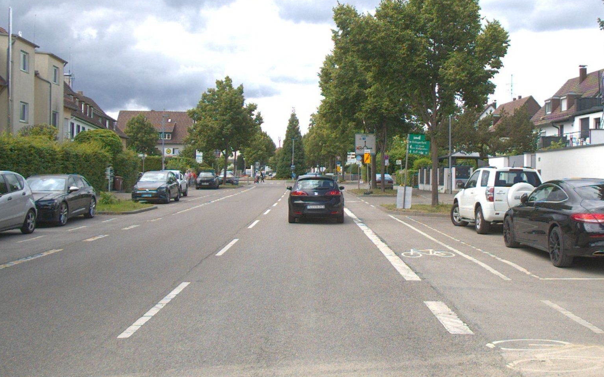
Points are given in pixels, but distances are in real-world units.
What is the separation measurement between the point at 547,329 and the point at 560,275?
3.57m

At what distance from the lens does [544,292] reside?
8213mm

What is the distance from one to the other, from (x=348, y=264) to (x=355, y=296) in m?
2.74

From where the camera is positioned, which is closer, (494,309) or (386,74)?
(494,309)

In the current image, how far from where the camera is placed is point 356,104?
43.5 metres

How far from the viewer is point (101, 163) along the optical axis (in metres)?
38.0

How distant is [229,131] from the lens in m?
67.3

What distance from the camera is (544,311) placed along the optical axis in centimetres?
709

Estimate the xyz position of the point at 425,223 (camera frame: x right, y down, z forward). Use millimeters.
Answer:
(3743, 1022, 19267)

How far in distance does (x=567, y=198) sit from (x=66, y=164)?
26.8 m

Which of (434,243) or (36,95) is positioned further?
(36,95)

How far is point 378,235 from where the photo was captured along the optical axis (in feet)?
51.5

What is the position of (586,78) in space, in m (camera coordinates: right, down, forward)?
(28.75, -10.56, 62.94)

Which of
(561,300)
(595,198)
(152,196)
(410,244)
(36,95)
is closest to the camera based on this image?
(561,300)

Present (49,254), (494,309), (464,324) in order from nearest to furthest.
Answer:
(464,324)
(494,309)
(49,254)

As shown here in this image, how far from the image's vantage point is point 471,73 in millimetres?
23757

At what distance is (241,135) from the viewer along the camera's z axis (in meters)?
69.9

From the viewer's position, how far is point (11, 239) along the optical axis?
50.5ft

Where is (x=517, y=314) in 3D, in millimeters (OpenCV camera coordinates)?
(2384, 1324, 6973)

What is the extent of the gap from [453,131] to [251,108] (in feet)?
108

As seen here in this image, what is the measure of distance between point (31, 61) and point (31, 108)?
2.60 meters

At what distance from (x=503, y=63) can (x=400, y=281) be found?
52.0ft
